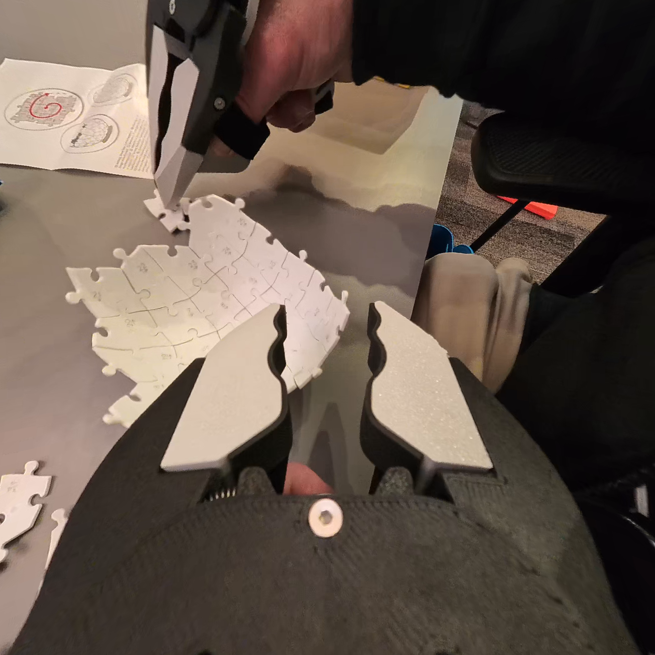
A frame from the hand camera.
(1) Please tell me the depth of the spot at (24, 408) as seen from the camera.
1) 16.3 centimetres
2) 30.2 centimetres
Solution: 1
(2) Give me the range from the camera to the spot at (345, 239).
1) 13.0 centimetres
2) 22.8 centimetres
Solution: 2
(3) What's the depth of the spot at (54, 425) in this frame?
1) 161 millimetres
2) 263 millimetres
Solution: 1
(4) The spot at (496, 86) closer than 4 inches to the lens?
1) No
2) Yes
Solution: 1
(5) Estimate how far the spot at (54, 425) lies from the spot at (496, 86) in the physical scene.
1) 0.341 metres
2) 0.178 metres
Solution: 1
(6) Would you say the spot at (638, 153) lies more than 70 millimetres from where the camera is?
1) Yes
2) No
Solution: 1
